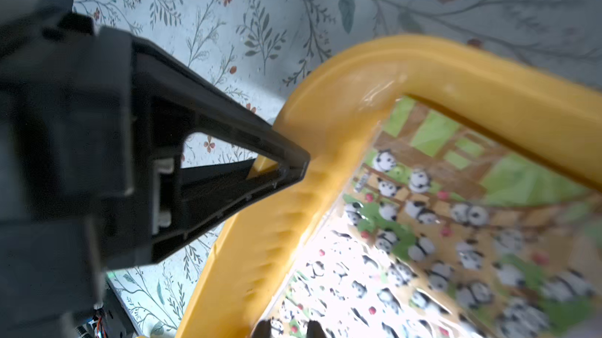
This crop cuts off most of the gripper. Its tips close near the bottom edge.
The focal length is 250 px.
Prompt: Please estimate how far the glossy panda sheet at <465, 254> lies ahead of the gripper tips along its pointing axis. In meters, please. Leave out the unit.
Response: 0.022

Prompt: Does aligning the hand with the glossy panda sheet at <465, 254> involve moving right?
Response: Yes

